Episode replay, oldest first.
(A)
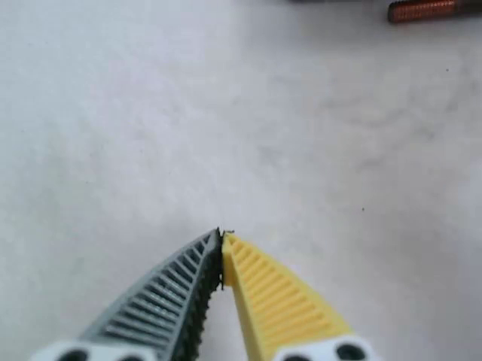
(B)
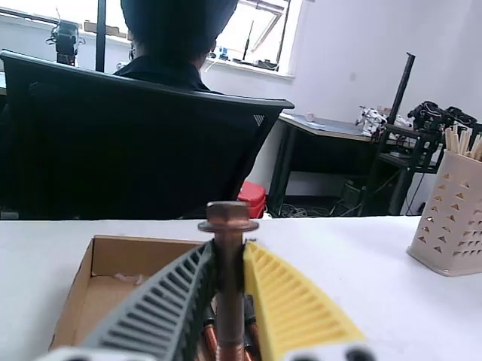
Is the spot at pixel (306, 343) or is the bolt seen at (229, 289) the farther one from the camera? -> the bolt seen at (229, 289)
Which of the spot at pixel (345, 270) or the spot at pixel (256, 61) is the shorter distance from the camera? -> the spot at pixel (345, 270)
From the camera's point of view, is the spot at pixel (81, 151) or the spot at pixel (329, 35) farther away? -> the spot at pixel (329, 35)
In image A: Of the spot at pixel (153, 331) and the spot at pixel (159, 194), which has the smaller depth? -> the spot at pixel (153, 331)
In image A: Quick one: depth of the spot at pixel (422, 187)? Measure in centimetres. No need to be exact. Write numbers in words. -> eighteen centimetres
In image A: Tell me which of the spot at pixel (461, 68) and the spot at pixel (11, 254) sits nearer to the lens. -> the spot at pixel (461, 68)
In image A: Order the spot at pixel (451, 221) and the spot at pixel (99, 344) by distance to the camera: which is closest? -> the spot at pixel (99, 344)
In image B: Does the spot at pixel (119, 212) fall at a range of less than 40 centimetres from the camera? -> no
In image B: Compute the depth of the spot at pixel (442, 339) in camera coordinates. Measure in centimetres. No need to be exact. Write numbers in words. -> thirty-four centimetres
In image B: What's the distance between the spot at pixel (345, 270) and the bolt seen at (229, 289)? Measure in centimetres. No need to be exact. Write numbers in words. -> thirty-six centimetres
